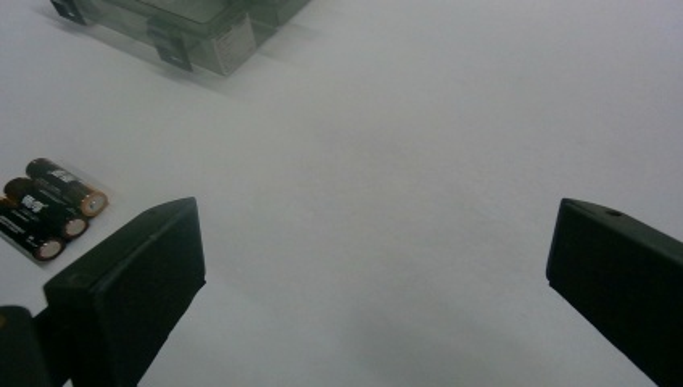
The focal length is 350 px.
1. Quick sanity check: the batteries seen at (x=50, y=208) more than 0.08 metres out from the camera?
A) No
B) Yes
B
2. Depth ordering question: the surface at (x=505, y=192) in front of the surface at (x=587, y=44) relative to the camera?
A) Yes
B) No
A
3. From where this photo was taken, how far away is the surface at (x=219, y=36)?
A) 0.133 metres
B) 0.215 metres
B
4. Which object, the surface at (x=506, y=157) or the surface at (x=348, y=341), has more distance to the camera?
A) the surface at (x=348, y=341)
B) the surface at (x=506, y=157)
B
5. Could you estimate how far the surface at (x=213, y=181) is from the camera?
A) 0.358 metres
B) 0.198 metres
B
